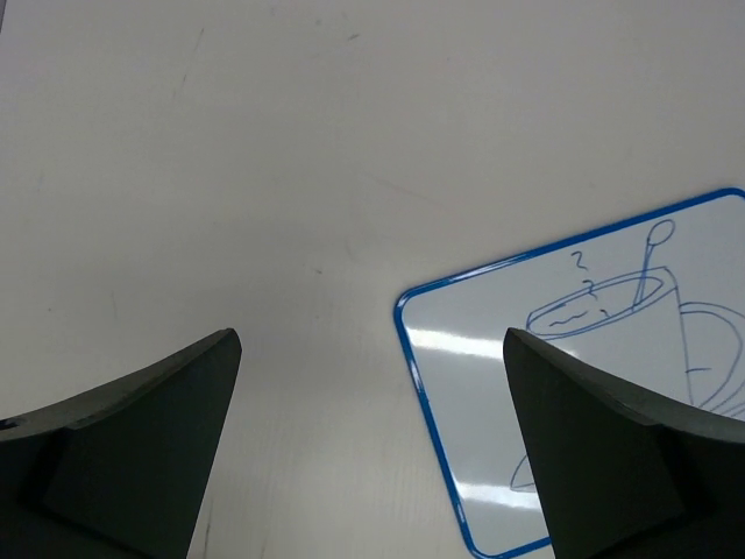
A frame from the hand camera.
**Question:** Question for the scene: gripper goes 30 centimeters ahead in its facing direction — is the drawing at 637,299 still beyond it?
**Answer:** no

**Question:** Is the drawing at 637,299 right of the gripper or left of it?
**Answer:** right

